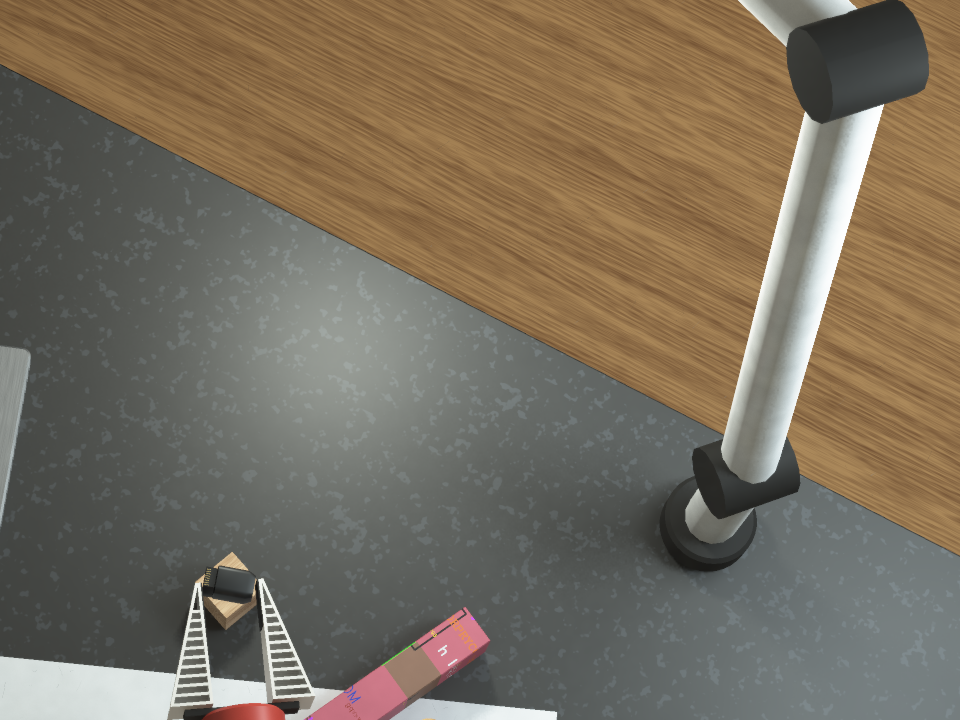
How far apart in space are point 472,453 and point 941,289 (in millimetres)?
1254

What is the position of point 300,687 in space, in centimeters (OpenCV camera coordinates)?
(-14.3, 26.2, 189.7)

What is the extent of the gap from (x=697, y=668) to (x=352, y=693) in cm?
32.8

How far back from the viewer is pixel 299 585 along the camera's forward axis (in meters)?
2.183

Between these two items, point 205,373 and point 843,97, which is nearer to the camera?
point 843,97

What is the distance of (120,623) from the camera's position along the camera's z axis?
2.151 metres

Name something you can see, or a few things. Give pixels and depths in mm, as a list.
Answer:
- plug (229, 584): 1930 mm

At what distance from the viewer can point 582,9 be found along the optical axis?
3.392 metres

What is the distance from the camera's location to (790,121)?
11.050 feet

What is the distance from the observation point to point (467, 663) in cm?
216.9

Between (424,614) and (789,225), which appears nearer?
(789,225)

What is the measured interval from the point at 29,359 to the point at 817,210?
33.22 inches

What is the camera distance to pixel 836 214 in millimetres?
1711

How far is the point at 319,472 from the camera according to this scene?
7.293 ft

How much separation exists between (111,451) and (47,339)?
12.7cm

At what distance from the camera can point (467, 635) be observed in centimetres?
213.8

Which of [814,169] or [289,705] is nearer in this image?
[814,169]

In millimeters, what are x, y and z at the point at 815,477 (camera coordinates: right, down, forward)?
(450, 158, 3184)
